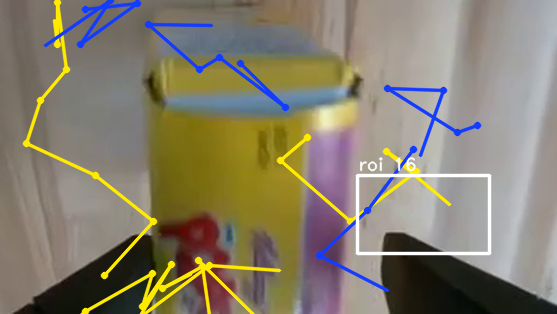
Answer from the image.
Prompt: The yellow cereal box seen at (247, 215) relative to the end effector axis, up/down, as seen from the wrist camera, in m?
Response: Up: 0.013 m.

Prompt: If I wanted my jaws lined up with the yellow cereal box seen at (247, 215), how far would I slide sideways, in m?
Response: Left: 0.006 m.

